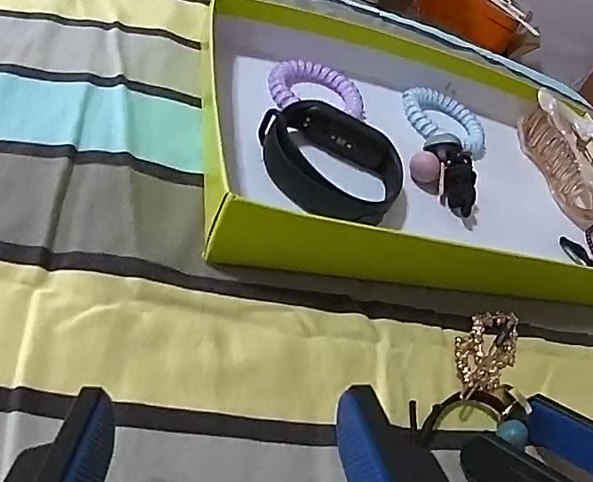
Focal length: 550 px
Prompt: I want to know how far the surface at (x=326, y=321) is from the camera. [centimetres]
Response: Somewhere near 19.9 centimetres.

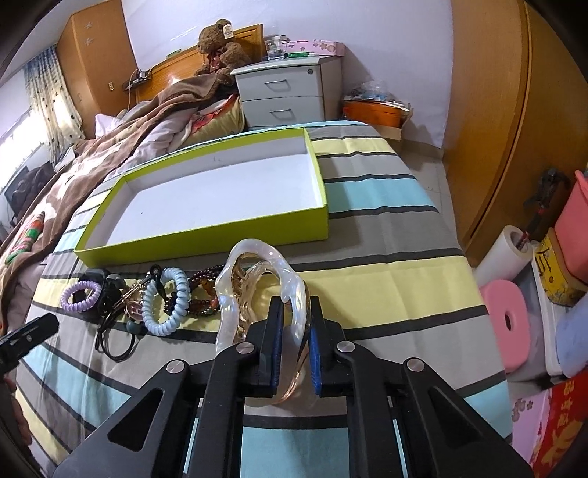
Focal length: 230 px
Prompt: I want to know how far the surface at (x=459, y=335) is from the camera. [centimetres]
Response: Somewhere near 10.8 centimetres.

